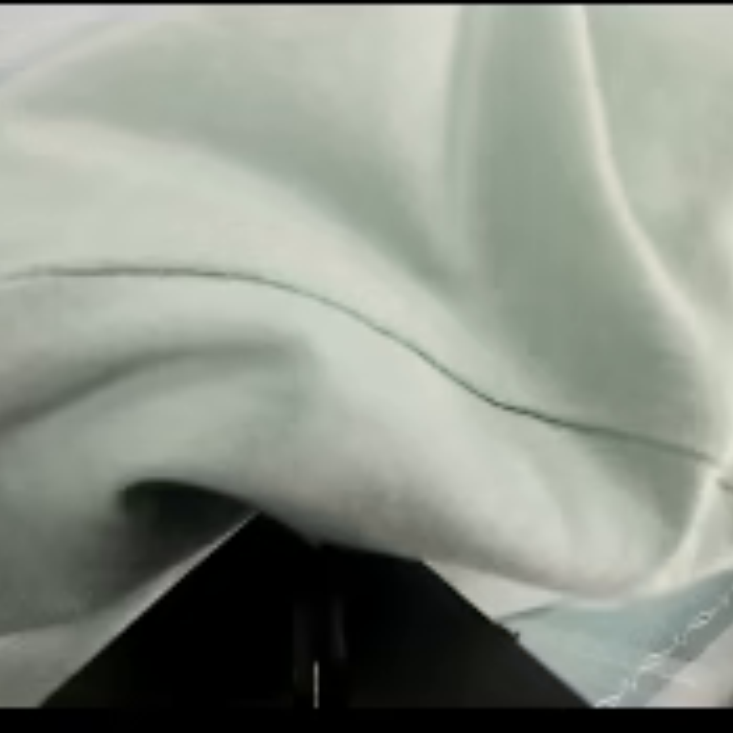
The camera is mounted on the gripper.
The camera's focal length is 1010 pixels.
the spot at pixel (x=680, y=617) camera depth: 411mm.
the spot at pixel (x=596, y=655) z-depth: 369mm.
the spot at pixel (x=647, y=630) camera distance: 392mm.
estimated 3D distance, the spot at pixel (x=35, y=31) to the spot at pixel (x=601, y=634): 289mm.
